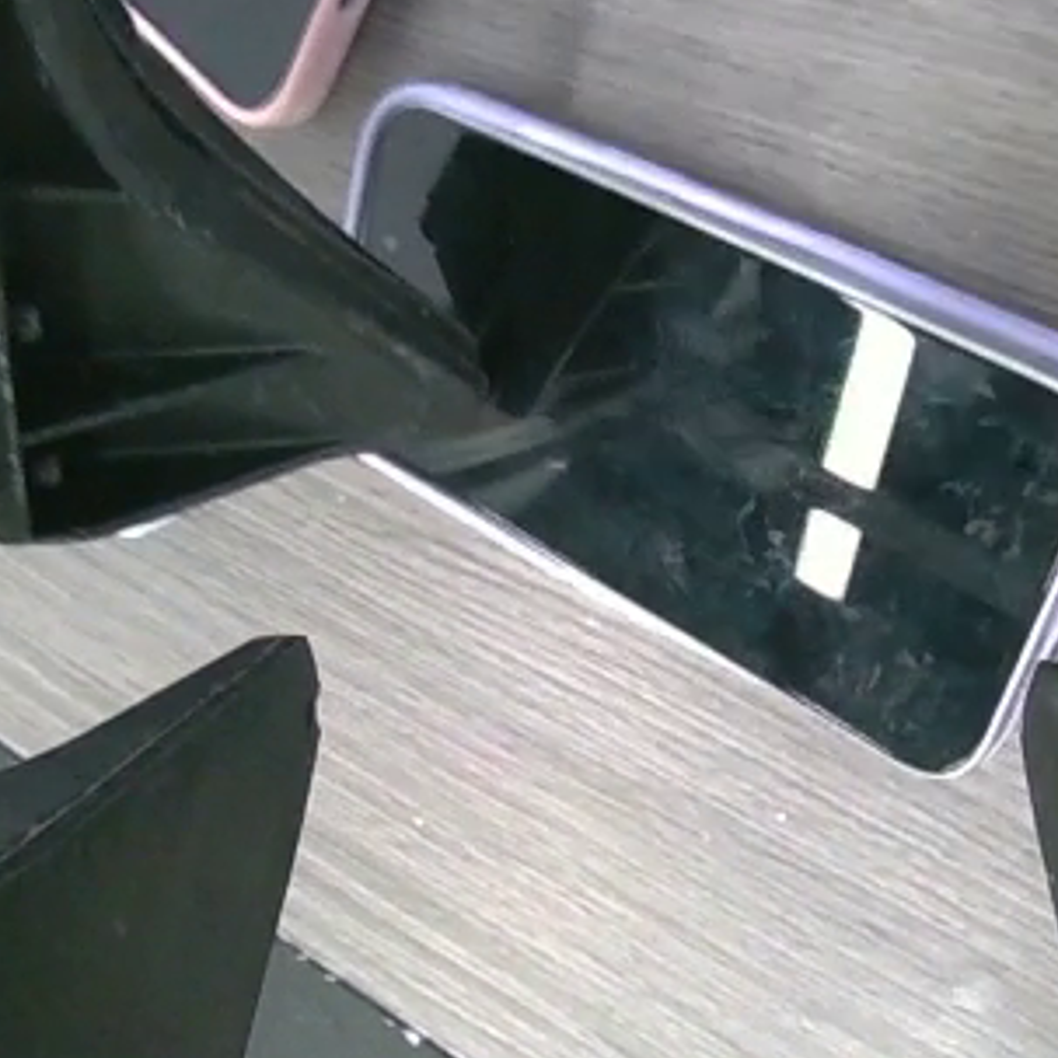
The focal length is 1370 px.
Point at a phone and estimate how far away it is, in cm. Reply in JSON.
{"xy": [850, 473], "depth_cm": 22.1}
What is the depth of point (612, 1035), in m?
0.30
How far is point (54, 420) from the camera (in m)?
0.19
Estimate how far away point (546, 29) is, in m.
0.24
